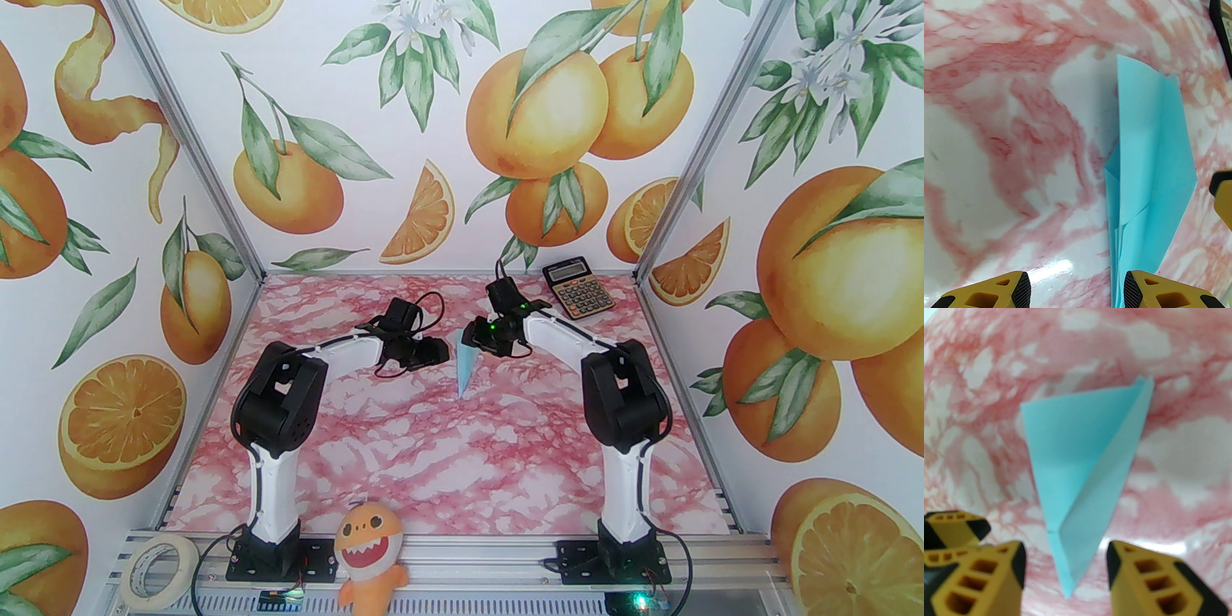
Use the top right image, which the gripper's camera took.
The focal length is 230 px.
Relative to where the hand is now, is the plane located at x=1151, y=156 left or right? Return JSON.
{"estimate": "right"}
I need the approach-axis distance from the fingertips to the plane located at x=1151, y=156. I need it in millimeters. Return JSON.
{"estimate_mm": 71}
